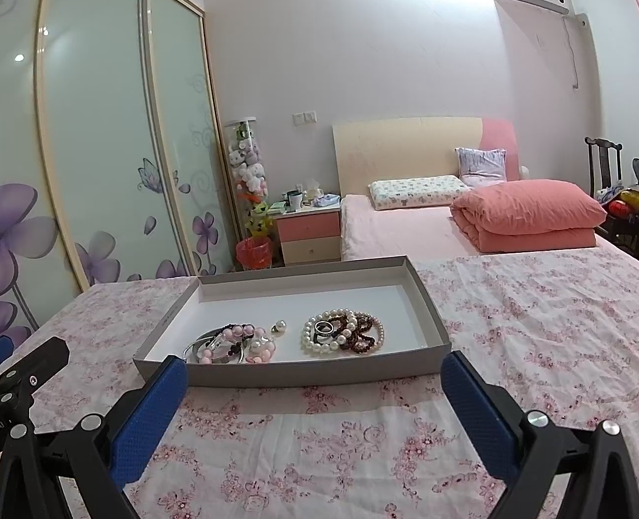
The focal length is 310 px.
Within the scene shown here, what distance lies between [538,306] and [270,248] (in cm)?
194.7

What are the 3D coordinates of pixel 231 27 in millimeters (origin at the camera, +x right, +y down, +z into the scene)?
(-697, -1881, 1862)

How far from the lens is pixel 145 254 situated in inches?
51.82

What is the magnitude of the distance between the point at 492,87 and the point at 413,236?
5.408 feet

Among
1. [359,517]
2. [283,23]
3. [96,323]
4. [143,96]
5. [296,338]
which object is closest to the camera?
[359,517]

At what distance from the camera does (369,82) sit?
1992mm

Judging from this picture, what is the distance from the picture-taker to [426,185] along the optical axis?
191.7 cm

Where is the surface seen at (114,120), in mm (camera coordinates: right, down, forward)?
(-945, -655, 1075)

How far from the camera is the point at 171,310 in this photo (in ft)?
1.23

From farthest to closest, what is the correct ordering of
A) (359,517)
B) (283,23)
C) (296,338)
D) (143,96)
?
(283,23)
(143,96)
(296,338)
(359,517)

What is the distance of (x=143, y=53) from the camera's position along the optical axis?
1.19 m

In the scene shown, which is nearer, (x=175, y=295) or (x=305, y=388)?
(x=305, y=388)

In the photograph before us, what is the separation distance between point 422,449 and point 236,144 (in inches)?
88.33

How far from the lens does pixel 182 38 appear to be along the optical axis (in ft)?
5.13

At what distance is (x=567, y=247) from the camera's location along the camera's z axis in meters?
1.02

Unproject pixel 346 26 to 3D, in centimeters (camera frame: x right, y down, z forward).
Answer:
(21.4, -177.6, 182.7)

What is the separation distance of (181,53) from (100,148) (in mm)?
1102

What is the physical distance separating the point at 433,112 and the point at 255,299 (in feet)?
7.22

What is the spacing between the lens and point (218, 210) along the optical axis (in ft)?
7.07

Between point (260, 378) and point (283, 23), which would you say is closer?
point (260, 378)

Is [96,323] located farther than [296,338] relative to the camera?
Yes

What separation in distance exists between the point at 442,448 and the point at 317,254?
199.1cm

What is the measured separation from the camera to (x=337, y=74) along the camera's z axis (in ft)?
6.52
